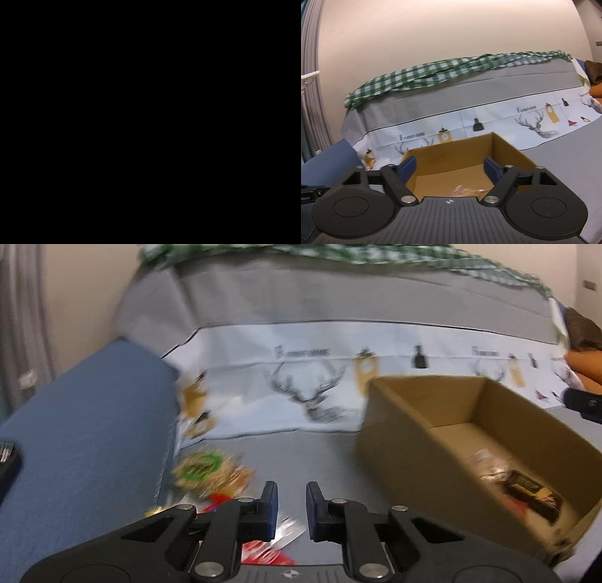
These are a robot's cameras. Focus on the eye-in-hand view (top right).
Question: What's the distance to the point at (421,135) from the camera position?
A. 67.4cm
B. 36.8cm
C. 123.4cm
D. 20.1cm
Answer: A

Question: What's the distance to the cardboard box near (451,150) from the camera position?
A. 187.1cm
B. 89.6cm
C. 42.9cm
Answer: C

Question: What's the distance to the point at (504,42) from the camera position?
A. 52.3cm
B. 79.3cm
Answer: B

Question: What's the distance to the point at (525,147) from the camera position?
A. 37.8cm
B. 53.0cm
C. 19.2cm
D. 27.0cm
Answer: B

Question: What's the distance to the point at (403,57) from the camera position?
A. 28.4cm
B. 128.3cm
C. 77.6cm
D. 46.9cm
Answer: C

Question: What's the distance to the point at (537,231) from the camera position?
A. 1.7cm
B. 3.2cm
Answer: B

